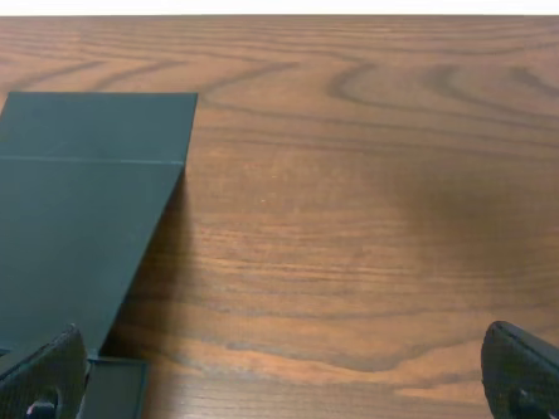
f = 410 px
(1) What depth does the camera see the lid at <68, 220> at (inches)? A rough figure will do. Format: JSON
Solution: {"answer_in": 13}
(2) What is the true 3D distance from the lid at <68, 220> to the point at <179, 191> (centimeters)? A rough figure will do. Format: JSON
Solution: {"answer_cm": 9}
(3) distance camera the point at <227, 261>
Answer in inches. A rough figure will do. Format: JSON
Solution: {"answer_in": 13}
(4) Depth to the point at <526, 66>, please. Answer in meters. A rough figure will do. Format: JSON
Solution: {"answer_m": 0.37}
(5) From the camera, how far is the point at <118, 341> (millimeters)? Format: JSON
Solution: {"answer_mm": 318}
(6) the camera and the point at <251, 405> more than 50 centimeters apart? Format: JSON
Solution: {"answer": false}
